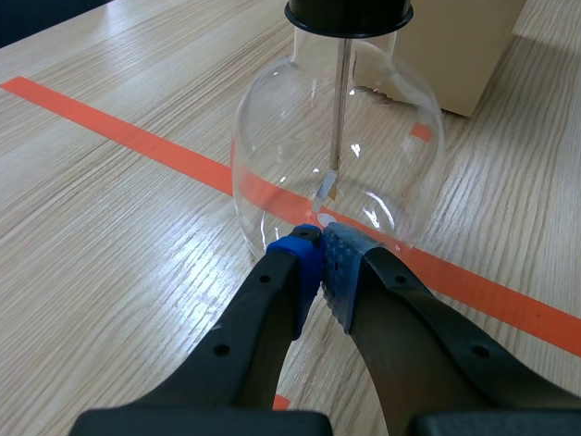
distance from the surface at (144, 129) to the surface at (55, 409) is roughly 7.4 inches
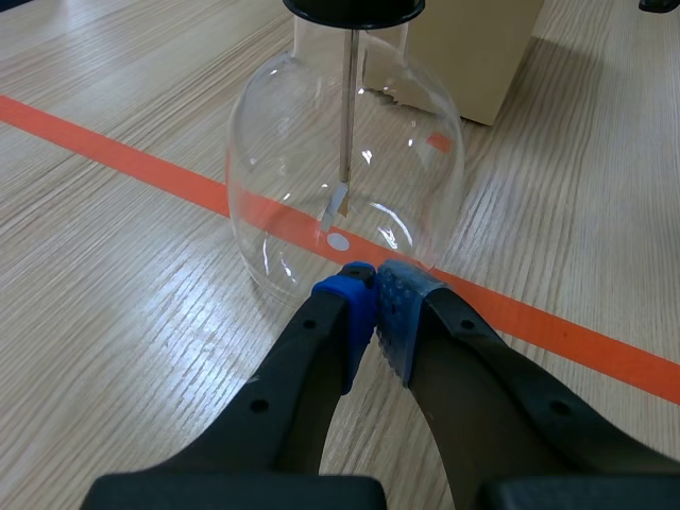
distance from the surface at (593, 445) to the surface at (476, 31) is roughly 9.9 inches
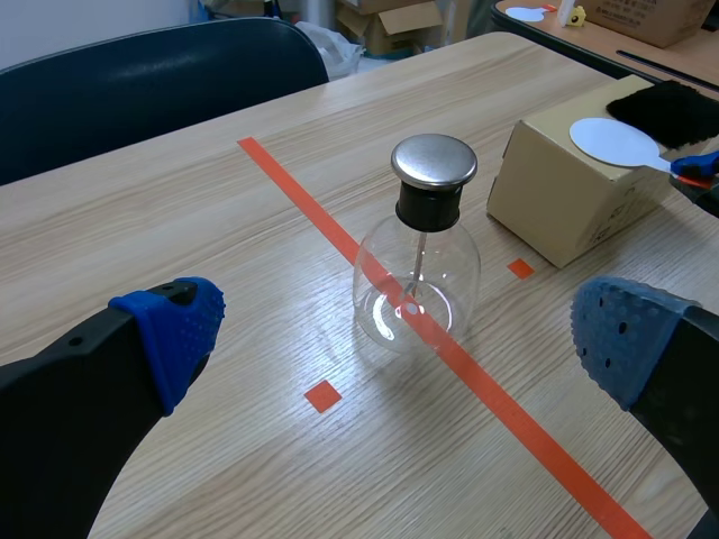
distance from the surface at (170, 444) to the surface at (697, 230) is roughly 20.7 inches
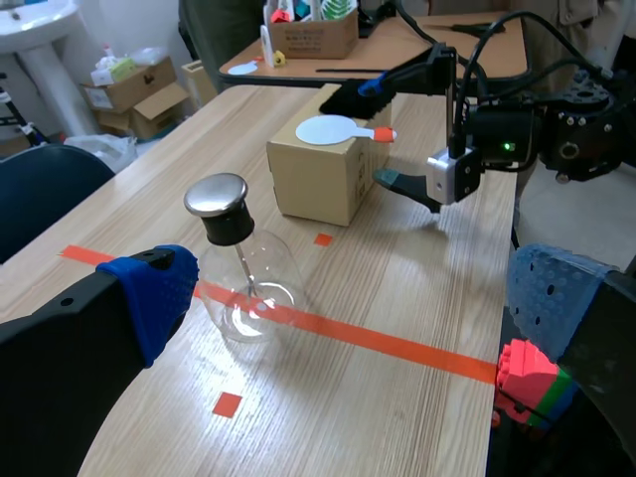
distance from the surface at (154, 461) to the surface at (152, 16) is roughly 99.5 inches
